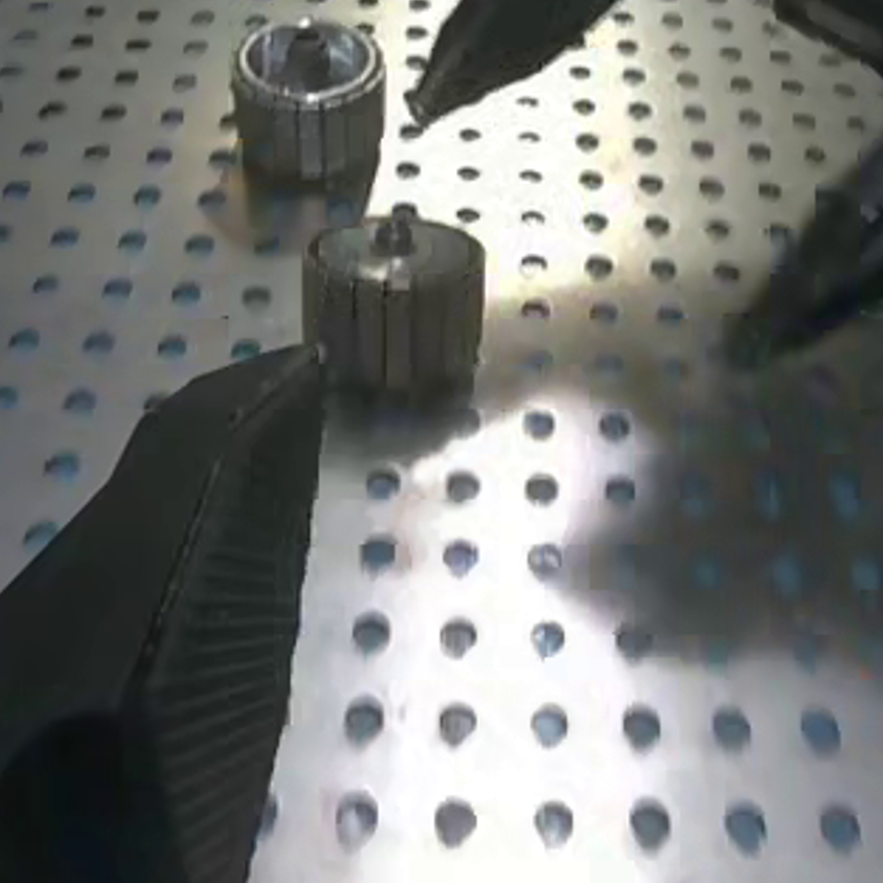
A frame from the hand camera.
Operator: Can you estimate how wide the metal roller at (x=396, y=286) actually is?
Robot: 1.3 inches
